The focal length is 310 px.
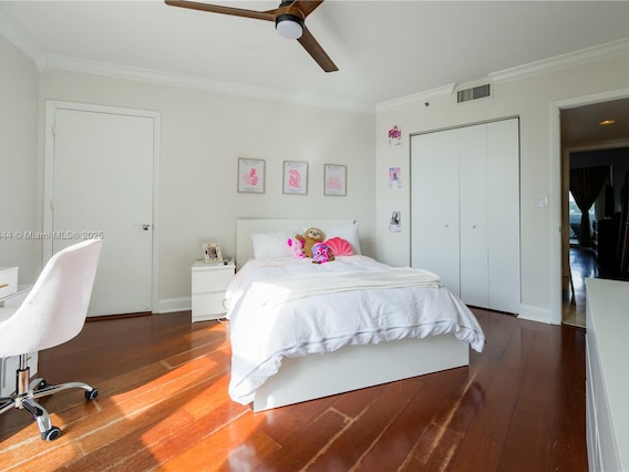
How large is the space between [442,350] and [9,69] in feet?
13.1

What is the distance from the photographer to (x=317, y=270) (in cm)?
245

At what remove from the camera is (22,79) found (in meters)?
2.67

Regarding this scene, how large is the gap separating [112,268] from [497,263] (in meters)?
4.10

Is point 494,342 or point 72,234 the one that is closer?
point 494,342

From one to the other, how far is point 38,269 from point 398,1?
3882 millimetres

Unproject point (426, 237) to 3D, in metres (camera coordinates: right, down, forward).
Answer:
(1.43, 0.02, 3.87)

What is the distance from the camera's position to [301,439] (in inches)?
55.4

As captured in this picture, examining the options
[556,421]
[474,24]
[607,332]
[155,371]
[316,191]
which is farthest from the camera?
[316,191]

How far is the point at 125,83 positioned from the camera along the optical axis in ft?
10.4

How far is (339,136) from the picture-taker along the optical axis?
4050 mm

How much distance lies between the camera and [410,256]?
4.01 metres

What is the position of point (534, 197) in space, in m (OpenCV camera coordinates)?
(2.25, -0.39, 3.11)

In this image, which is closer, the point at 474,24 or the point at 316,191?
the point at 474,24

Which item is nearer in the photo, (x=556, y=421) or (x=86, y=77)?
(x=556, y=421)

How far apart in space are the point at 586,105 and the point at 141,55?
432 centimetres

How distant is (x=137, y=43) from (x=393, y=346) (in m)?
3.29

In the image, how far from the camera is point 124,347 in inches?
94.9

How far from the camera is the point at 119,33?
260cm

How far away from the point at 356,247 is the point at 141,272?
2.35 m

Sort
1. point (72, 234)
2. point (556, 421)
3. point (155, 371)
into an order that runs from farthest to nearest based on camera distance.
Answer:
point (72, 234) > point (155, 371) > point (556, 421)

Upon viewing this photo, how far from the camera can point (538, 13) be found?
2.31 metres

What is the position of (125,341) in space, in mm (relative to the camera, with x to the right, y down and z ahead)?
(-1549, 870, 2517)
